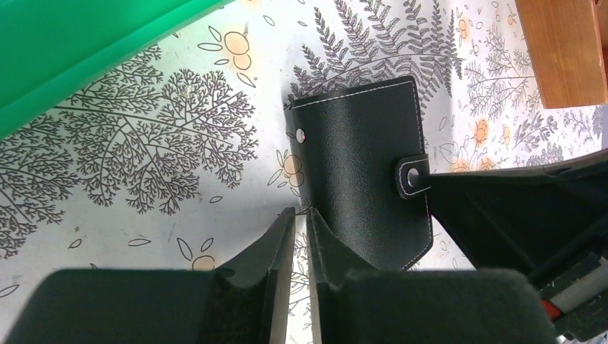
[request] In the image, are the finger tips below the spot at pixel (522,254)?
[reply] No.
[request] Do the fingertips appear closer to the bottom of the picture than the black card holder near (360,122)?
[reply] Yes.
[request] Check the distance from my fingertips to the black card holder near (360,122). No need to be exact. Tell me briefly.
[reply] About 0.05 meters straight-line.
